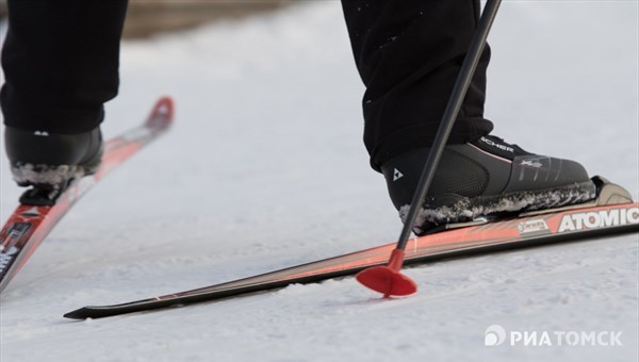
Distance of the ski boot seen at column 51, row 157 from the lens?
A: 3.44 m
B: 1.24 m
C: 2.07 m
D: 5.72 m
C
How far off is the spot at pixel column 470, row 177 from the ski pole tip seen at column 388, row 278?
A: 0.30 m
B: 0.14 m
A
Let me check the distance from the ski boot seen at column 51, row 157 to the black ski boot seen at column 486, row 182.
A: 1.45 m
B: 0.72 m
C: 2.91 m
B
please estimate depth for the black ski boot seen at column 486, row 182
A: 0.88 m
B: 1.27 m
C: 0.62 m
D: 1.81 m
D
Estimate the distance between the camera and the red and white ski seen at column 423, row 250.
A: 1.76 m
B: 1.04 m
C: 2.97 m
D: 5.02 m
A
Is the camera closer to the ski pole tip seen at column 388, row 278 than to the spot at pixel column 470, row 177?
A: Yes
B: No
A
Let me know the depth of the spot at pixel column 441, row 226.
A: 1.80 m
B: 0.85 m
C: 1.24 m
A
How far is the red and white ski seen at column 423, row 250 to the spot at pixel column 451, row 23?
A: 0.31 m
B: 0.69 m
A
